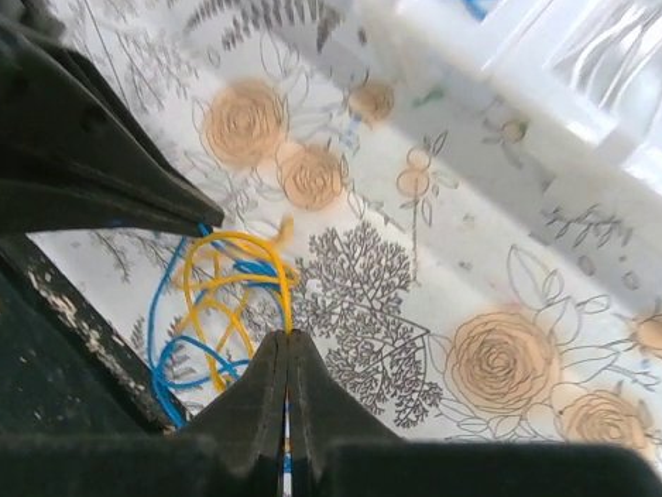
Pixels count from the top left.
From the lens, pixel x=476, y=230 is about 21.9 centimeters away.
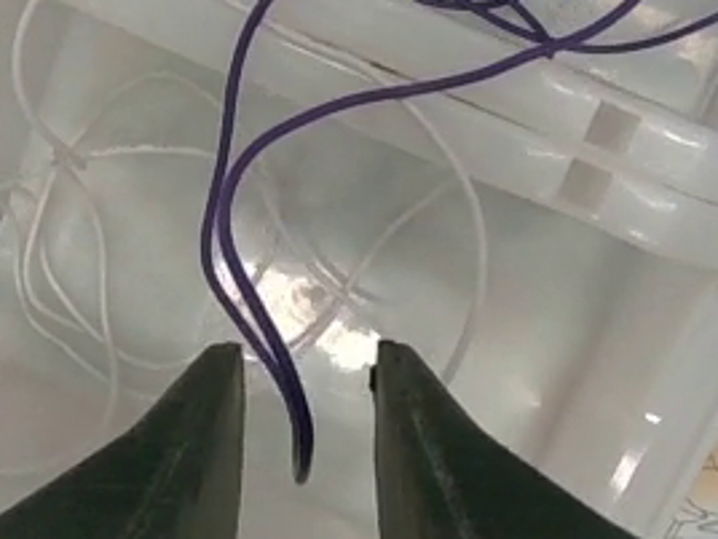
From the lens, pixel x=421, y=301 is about 25.2 centimeters away.
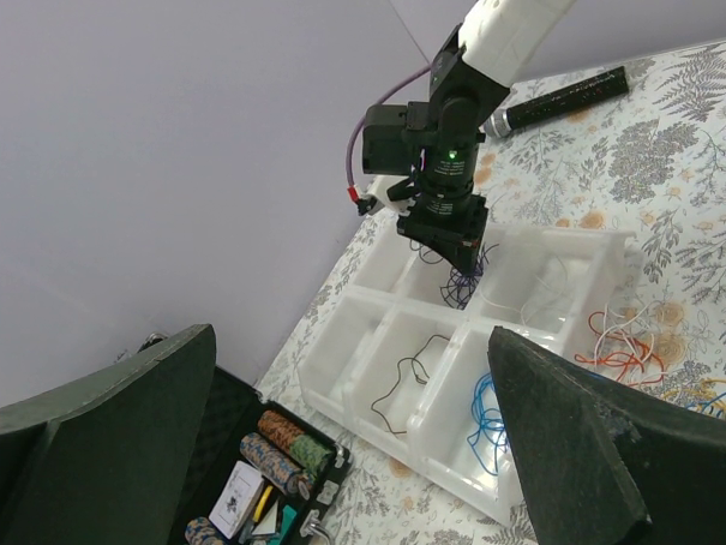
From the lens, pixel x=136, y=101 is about 70.3 centimeters away.
